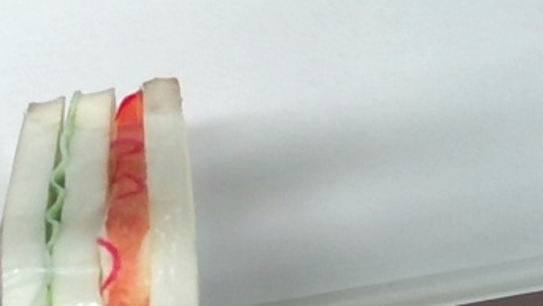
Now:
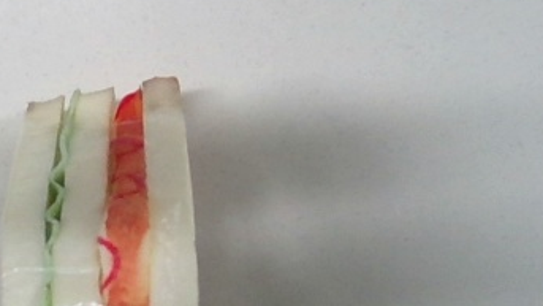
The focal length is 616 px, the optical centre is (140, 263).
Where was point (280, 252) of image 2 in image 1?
[287, 115]
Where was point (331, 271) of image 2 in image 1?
[323, 127]
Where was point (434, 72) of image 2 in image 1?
out of view
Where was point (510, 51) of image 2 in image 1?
out of view
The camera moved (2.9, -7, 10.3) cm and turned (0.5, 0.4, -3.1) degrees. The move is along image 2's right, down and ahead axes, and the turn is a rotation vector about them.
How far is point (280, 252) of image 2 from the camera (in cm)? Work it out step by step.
In image 1: (287, 115)
Lens distortion: small
Corrected for the turn = (287, 115) rotated by (-0.5, -0.4, 3.1) degrees = (290, 129)
Disparity in y = 129 − 252 = -123 px
Pixels from centre = 129 − 263 = -134 px
Depth = (focal length × move down − pixels from centre × move ahead) / disparity = (616 × (-7) − (-134) × 10.3) / (-123) = (-4312 − (-1380.2)) / (-123) = -2931.8 / (-123) = 23.8 cm
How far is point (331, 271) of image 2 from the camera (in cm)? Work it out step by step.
In image 1: (323, 127)
Lens distortion: small
Corrected for the turn = (323, 127) rotated by (-0.5, -0.4, 3.1) degrees = (325, 143)
Disparity in y = 143 − 271 = -128 px
Pixels from centre = 143 − 263 = -120 px
Depth = (focal length × move down − pixels from centre × move ahead) / disparity = (616 × (-7) − (-120) × 10.3) / (-128) = (-4312 − (-1236)) / (-128) = -3076 / (-128) = 24.0 cm
